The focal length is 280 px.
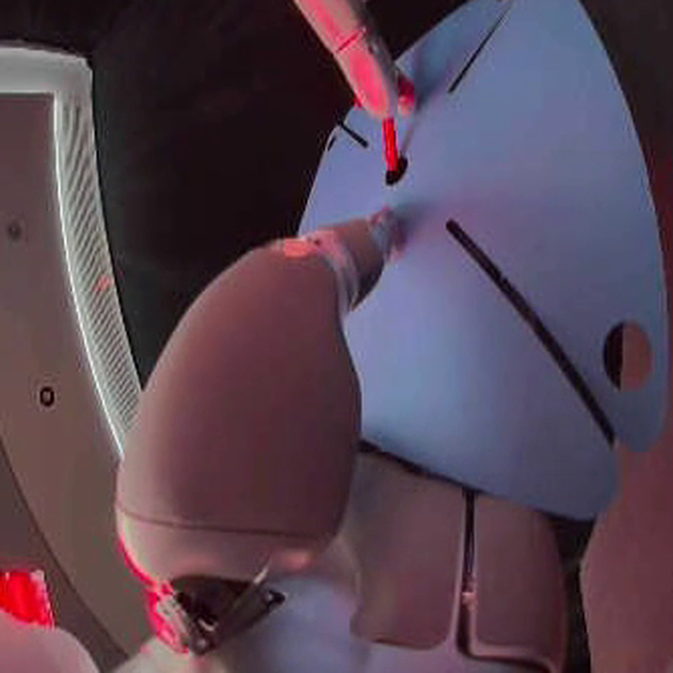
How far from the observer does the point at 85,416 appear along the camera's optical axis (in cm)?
109.3

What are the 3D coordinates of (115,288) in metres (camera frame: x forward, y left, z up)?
(1.256, 1.279, 0.186)

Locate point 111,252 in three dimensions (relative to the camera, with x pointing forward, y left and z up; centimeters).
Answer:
(120.2, 128.7, 34.9)

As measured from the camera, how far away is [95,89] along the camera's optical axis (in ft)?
2.90

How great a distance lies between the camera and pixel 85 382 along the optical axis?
1.10 m

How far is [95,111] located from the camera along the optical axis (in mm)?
931

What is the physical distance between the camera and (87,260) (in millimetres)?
1072

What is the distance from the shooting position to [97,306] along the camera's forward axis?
1.16 metres

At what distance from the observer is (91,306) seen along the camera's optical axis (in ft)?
3.68

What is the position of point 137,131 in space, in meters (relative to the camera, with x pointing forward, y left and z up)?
(0.843, 0.864, 0.688)

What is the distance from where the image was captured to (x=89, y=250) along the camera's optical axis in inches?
42.38

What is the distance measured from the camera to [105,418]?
121.9 centimetres
